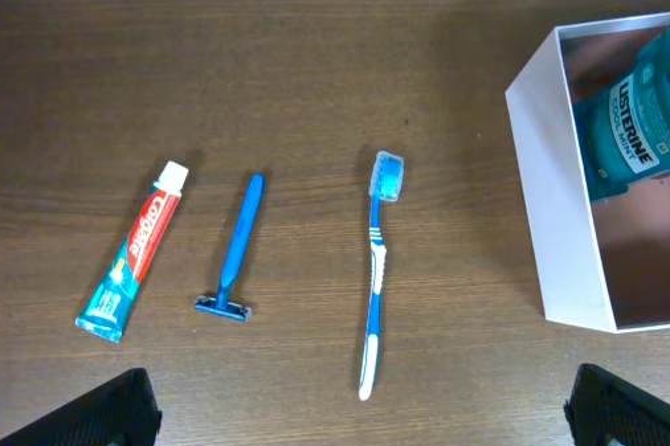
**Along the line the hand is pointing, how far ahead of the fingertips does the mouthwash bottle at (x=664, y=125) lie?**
16.2cm.

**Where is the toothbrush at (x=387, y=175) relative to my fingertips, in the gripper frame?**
1.6cm to the right, 3.1cm down and 25.0cm forward.

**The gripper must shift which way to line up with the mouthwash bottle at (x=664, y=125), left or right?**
Right.

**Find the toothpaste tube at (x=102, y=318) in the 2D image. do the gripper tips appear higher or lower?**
Lower.

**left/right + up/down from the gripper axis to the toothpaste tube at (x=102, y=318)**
19.7cm to the left and 12.3cm down.

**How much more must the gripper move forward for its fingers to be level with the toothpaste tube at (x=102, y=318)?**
18.9cm.

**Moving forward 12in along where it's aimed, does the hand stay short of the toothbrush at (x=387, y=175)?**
No.

